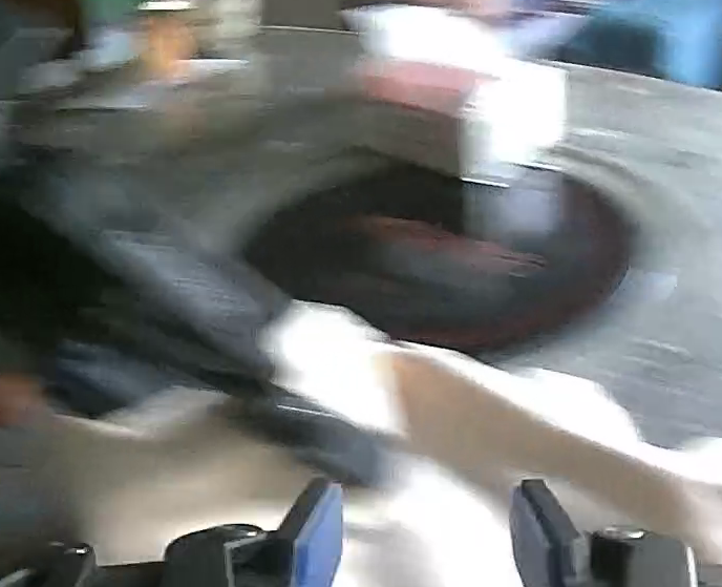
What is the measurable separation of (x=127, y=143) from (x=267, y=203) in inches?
7.92

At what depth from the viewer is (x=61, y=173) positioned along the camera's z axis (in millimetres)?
176

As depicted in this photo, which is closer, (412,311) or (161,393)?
(161,393)

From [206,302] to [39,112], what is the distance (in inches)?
26.36

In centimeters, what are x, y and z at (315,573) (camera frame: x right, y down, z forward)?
(-0.7, 3.8, 10.0)

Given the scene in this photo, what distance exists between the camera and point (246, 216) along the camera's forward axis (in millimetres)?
483

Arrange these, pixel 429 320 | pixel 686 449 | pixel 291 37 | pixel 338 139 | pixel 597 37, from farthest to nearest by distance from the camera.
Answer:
pixel 597 37, pixel 291 37, pixel 338 139, pixel 429 320, pixel 686 449

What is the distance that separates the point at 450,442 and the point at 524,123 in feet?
0.969

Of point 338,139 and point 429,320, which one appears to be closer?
point 429,320

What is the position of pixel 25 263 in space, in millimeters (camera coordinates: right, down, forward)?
(-84, -8, 182)

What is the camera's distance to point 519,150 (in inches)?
19.80

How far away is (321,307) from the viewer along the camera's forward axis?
0.386 m

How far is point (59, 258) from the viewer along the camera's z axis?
17.7cm

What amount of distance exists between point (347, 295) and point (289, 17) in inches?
99.54

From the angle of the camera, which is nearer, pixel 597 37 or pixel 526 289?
pixel 526 289

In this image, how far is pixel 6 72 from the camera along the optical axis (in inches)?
7.97

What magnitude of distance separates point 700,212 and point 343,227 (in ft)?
0.689

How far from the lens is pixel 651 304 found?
35.3 cm

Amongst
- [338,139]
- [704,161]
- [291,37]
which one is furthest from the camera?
[291,37]

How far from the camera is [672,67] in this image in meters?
1.252

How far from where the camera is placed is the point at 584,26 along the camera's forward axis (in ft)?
4.314

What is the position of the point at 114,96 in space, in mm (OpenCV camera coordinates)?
(-251, -199, 749)

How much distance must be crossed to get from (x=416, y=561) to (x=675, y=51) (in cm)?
127.6
